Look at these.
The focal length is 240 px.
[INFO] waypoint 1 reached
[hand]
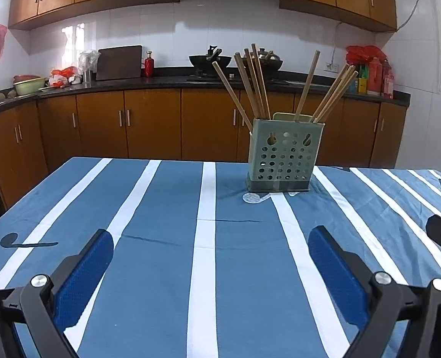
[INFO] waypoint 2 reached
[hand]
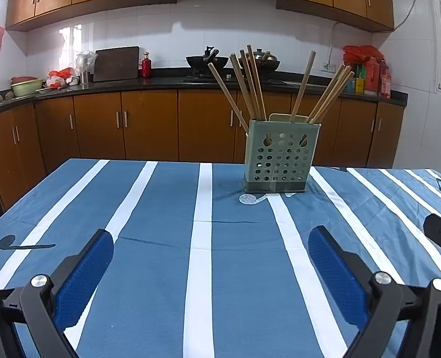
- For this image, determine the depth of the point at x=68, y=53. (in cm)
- 164.3 cm
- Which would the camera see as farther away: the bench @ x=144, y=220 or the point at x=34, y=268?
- the bench @ x=144, y=220
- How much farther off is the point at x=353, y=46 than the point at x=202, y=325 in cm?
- 156.1 cm
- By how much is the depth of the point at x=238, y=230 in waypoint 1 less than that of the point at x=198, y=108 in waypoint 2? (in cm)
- 111.3 cm
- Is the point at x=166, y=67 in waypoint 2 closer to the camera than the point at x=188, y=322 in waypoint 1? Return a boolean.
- false
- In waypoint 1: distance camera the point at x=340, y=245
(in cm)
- 31.2 cm
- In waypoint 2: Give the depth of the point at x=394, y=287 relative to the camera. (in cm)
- 5.9 cm
